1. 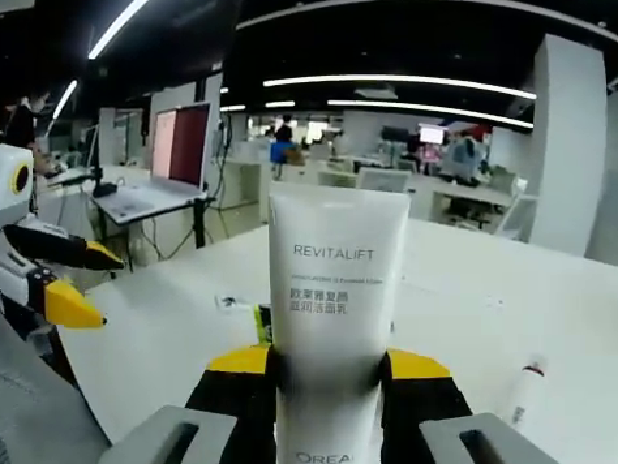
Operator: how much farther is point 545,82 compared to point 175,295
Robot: About 1.29 m.
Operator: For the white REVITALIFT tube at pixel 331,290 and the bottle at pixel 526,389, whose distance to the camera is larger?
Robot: The bottle.
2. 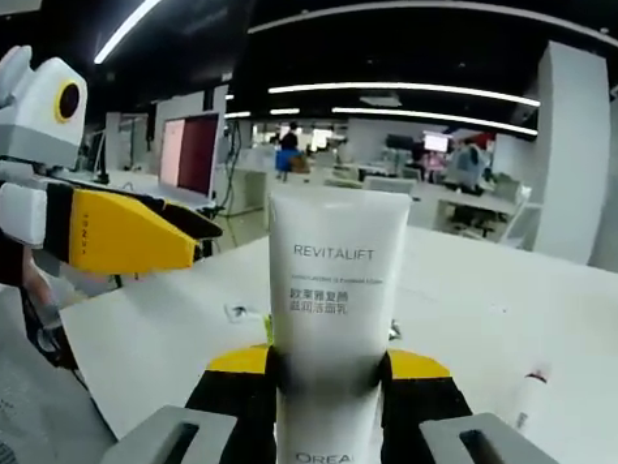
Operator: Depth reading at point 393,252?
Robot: About 0.10 m.
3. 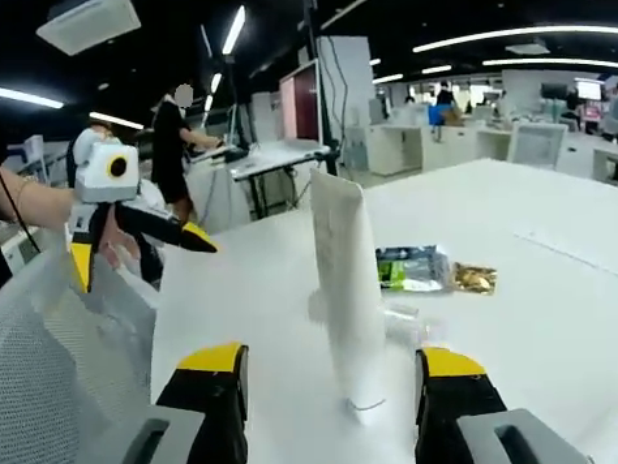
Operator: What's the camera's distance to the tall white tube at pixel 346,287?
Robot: About 0.12 m.
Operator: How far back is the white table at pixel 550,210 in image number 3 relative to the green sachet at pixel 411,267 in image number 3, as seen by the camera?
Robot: About 0.07 m.
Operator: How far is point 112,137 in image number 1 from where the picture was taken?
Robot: About 4.33 m.
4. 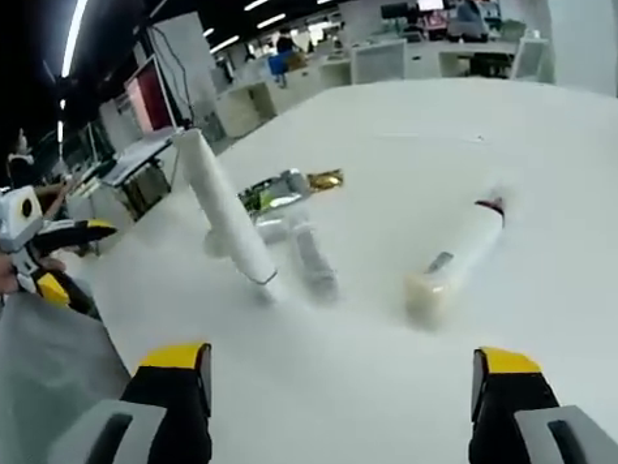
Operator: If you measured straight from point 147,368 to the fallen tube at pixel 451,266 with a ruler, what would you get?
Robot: About 0.21 m.
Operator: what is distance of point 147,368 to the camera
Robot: About 0.08 m.
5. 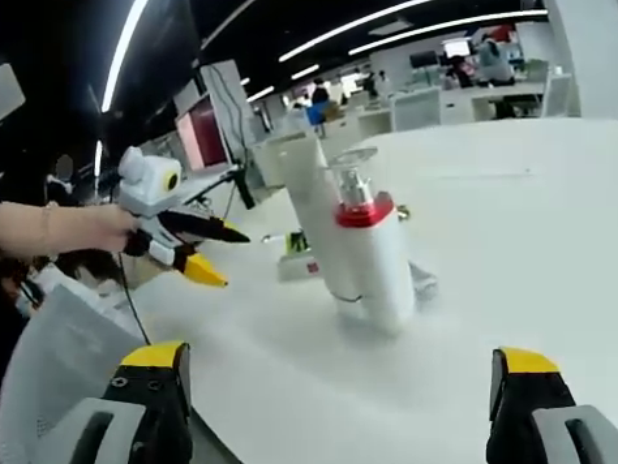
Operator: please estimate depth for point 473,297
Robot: About 0.23 m.
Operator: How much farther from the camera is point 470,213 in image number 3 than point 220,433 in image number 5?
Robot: 0.30 m.
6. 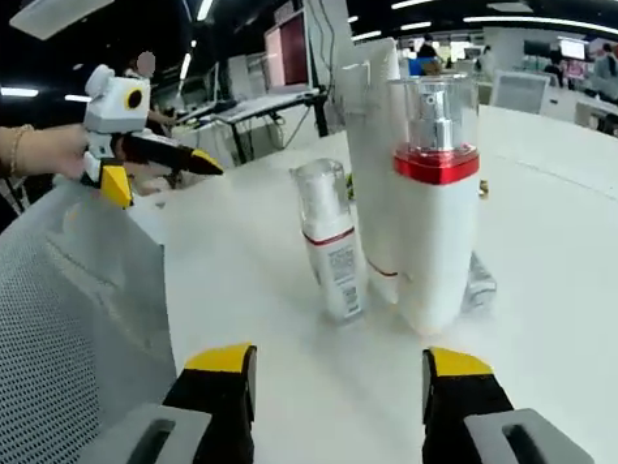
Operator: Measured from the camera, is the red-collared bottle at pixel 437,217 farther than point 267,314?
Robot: No.
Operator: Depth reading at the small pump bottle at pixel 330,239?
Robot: About 0.16 m.
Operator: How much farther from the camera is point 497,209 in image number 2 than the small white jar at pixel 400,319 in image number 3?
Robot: 1.88 m.
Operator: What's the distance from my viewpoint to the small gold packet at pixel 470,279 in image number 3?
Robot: About 0.31 m.
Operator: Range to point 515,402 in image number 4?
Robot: About 0.05 m.
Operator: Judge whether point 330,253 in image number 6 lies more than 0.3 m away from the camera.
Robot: No.
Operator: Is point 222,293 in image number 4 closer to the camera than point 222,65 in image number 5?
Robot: Yes.
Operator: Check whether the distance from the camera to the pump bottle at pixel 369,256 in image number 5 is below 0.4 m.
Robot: Yes.
